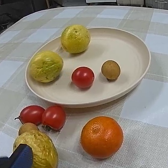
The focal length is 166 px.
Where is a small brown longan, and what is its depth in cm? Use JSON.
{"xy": [110, 69], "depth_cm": 23.7}
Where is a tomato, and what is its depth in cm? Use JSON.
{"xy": [82, 76], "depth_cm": 22.7}
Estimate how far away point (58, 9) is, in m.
0.592
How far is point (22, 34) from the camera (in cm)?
45.4
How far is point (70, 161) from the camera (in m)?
0.176
